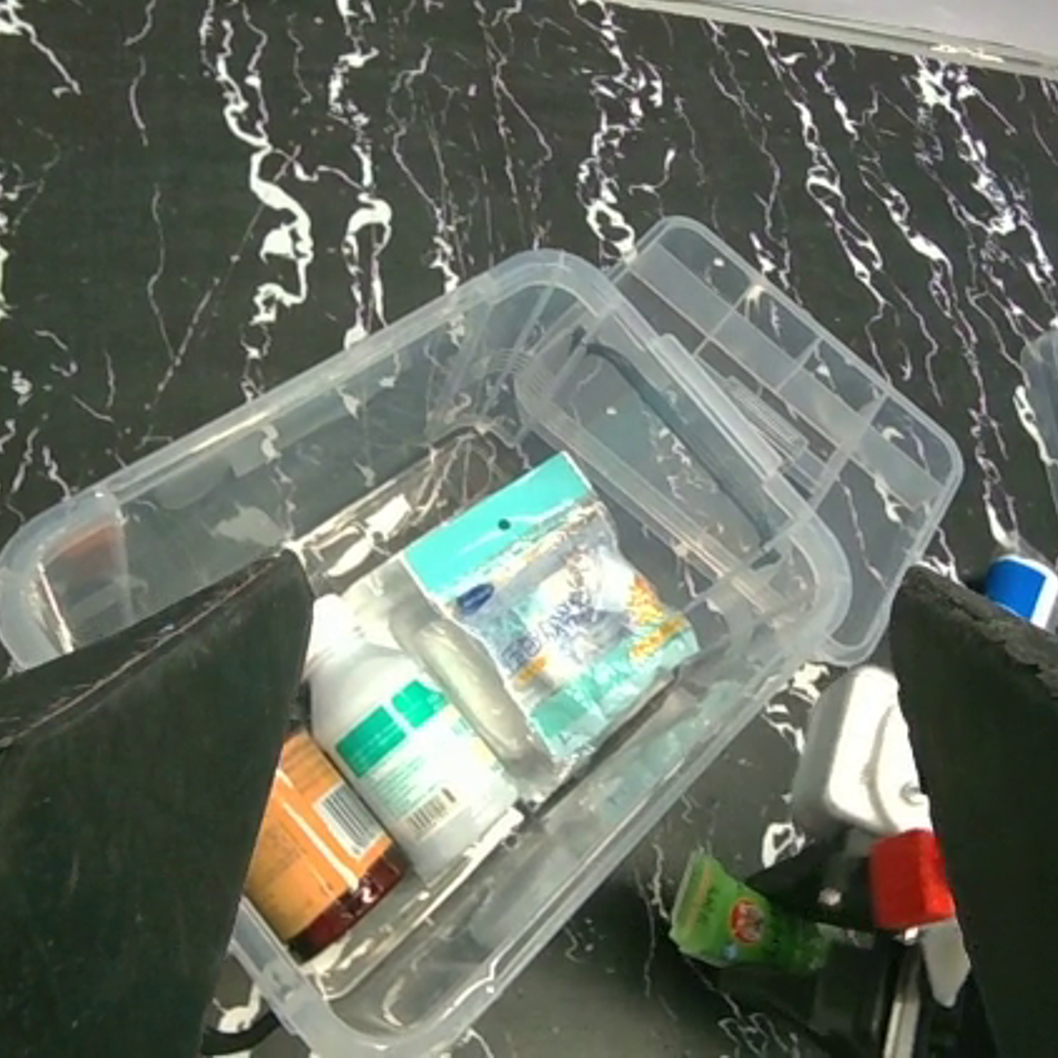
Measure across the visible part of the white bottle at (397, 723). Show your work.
True size ≈ 4.0 cm
Endpoints: (342, 766), (439, 691)
Apparent size = sqrt((439 - 342)^2 + (766 - 691)^2) = 123 px
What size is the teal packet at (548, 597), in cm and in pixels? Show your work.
True size ≈ 9.8 cm
Endpoints: (480, 501), (630, 711)
Apparent size = sqrt((630 - 480)^2 + (711 - 501)^2) = 258 px
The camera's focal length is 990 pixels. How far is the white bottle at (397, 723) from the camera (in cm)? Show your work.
Depth = focal length * true size / apparent size = 990 * 4.0 / 123 = 32.2 cm
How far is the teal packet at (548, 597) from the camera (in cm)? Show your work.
Depth = focal length * true size / apparent size = 990 * 9.8 / 258 = 37.6 cm
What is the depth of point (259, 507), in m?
0.33
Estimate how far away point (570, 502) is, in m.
0.39
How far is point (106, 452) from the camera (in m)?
0.38
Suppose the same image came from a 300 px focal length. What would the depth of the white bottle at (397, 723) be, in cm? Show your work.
Depth = focal length * true size / apparent size = 300 * 4.0 / 123 = 9.8 cm
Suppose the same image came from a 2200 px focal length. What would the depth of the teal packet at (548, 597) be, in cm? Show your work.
Depth = focal length * true size / apparent size = 2200 * 9.8 / 258 = 83.6 cm
